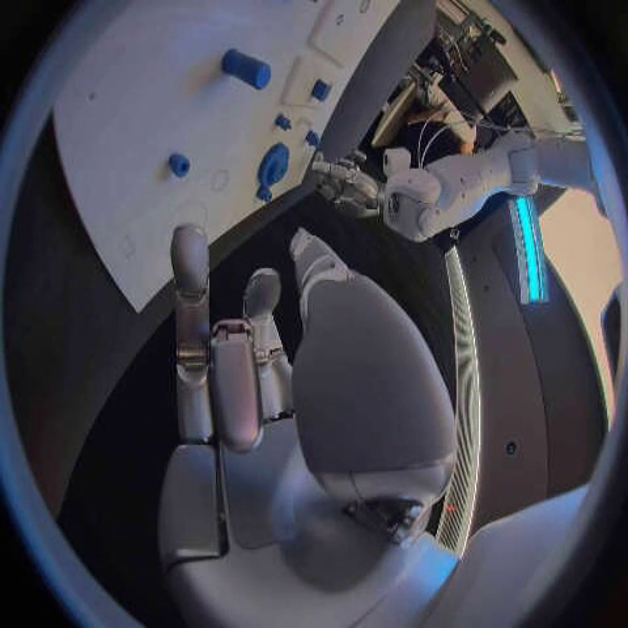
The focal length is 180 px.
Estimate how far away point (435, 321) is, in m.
1.37
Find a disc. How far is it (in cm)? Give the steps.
Position in the image: (274, 165)
Edge pixels: (262, 184), (286, 148)
Apparent size = √((286 − 262)² + (184 − 148)²) = 43 px
Actual size ≈ 5.6 cm
Distance = focal length × actual size / apparent size = 180 × 5.6 / 43 = 23.4 cm
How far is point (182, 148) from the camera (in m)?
0.10
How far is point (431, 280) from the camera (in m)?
1.62
